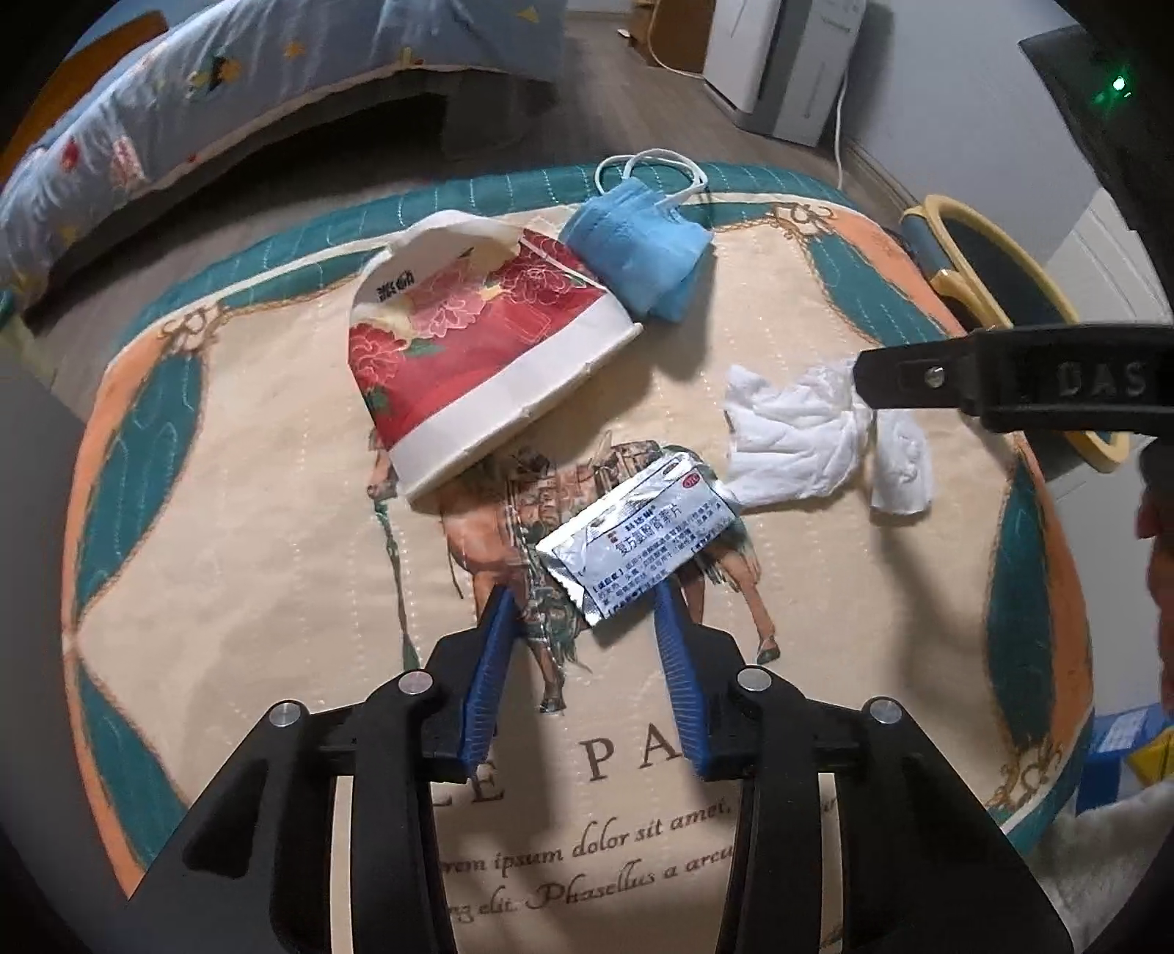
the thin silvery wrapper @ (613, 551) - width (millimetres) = 29
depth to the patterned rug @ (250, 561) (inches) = 4.8
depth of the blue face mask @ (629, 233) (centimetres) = 13.5
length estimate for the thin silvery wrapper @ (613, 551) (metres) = 0.055
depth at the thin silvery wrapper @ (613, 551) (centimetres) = 12.3
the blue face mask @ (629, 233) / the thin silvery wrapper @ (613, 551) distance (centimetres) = 10.4
